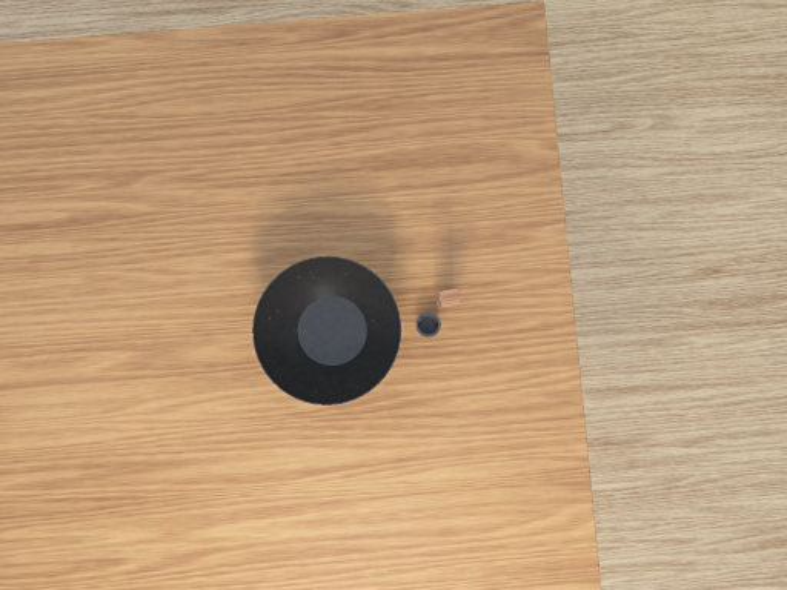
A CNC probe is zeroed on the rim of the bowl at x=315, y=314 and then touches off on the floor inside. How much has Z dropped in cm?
6.8 cm.
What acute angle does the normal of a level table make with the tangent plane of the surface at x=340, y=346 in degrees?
90°.
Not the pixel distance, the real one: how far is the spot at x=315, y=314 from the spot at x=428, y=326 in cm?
14.7 cm.
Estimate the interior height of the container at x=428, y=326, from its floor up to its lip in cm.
1.6 cm.
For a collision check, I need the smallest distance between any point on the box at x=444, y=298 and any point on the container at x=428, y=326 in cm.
0.9 cm.
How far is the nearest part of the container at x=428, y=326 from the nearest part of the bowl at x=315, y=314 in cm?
3.8 cm.
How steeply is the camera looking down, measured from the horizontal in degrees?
86°.
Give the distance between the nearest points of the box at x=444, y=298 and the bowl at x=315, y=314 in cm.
5.1 cm.
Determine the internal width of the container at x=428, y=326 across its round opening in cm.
2.5 cm.
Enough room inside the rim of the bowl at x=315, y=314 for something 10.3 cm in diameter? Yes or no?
Yes.
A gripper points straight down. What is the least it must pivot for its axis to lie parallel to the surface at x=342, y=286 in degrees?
46°.
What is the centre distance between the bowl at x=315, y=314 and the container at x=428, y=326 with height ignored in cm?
12.4 cm.
